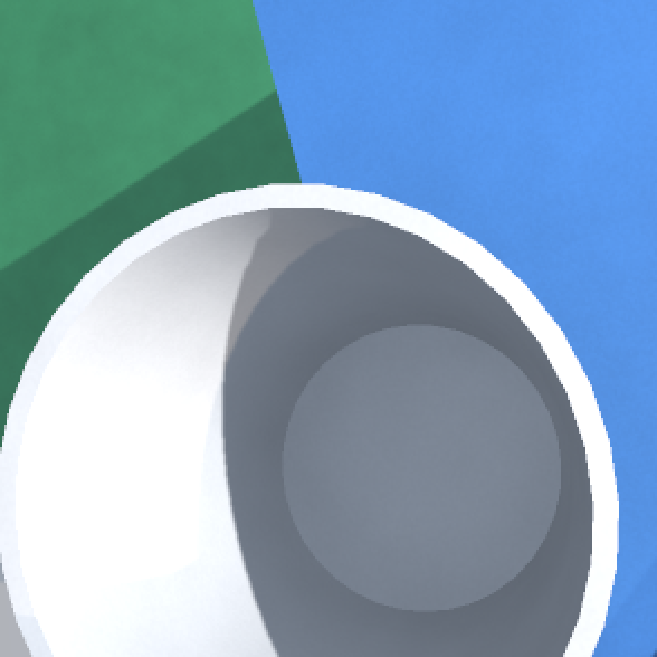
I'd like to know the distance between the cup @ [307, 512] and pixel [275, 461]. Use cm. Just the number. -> 1.1
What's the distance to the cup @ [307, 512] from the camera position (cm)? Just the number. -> 23.8
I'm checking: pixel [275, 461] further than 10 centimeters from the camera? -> Yes
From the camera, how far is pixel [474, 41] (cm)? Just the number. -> 23.5
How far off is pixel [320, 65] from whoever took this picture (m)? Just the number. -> 0.244
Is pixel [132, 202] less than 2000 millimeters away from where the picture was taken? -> Yes
